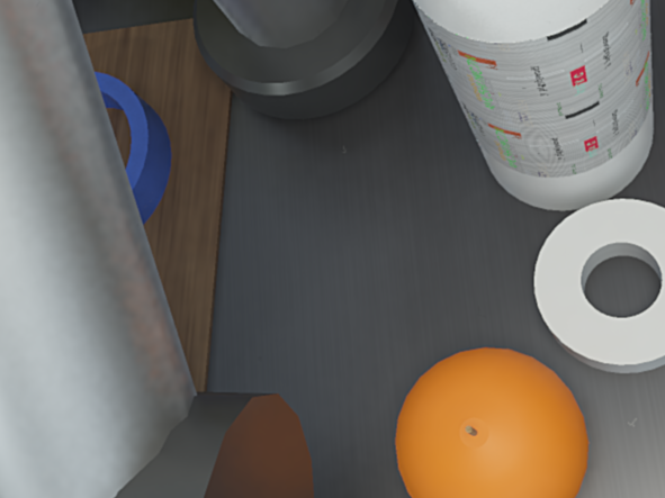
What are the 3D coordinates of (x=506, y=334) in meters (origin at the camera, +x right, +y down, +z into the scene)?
(0.075, 0.037, 0.404)

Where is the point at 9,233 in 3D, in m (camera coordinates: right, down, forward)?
(-0.071, -0.003, 0.208)

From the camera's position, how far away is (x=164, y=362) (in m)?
0.24

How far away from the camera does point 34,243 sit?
21.1 cm

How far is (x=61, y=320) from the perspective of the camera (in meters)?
0.22

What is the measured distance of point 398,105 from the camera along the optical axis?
0.46m

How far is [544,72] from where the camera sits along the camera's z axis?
11.58 inches

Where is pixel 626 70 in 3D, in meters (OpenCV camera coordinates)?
(0.100, -0.061, 0.317)

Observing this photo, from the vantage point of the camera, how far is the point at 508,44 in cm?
27.9

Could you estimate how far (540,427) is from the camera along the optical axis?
0.33 meters

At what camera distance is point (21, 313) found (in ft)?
0.70

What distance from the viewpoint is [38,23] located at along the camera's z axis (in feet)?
0.68

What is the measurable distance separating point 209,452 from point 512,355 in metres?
0.15
